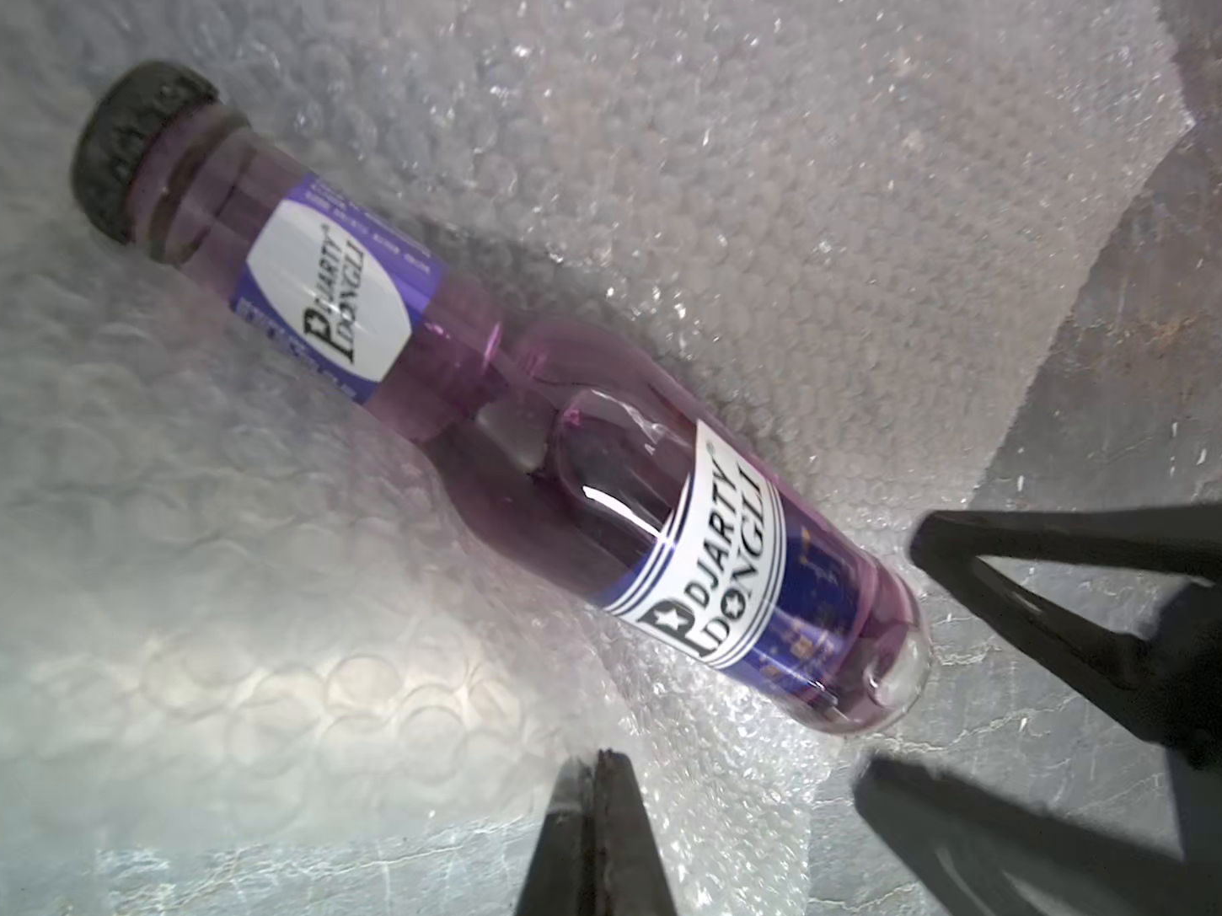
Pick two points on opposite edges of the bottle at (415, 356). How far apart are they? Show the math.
Actual span ≈ 20.7 cm
Opposite edges: (78, 146), (926, 675)
Span in the image = √((926 − 78)² + (675 − 146)²) = 999 px
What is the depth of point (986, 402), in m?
0.246
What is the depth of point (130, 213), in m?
0.095
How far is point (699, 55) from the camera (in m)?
0.164
